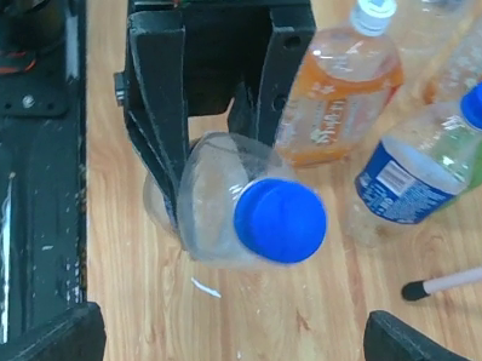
In the real world, how wide is the blue cap @ (281,222)?
a. 3.4 centimeters b. 5.4 centimeters c. 8.6 centimeters
a

Tell me which of the blue cap @ (281,222) and the bottle @ (417,173) is more distant from the lens.
a. the bottle b. the blue cap
a

